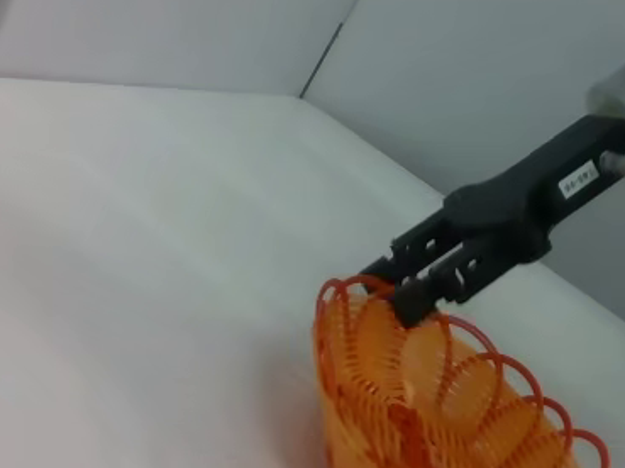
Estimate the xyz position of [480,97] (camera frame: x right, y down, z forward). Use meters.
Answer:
(0.150, -0.123, 0.917)

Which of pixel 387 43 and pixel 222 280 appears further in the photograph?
pixel 387 43

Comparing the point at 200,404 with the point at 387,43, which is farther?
the point at 387,43

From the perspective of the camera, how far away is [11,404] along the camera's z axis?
37.4 centimetres

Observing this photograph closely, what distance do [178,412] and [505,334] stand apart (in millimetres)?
326

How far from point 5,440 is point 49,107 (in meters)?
0.317

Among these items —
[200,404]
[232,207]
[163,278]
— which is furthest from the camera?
[232,207]

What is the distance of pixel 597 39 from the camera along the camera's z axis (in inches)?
34.28

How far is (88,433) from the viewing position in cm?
38.2

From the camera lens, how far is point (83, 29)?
25.91 inches

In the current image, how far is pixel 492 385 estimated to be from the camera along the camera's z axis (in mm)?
477

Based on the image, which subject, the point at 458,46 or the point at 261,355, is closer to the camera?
the point at 261,355

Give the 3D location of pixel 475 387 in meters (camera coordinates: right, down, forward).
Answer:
(0.076, 0.072, 0.477)

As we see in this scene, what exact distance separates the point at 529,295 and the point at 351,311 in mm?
368

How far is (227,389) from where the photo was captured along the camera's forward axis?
1.495 feet

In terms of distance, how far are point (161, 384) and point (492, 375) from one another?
0.505 feet

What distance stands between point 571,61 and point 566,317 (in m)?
0.235

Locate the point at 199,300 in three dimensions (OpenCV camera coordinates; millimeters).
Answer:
(-56, 33, 514)

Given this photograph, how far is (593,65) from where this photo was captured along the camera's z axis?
2.878ft

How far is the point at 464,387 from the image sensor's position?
18.80 inches

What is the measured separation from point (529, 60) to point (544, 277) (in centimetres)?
19.2

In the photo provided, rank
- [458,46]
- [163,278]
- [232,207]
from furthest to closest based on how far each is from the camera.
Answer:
[458,46] → [232,207] → [163,278]

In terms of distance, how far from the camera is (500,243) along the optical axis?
0.453 meters
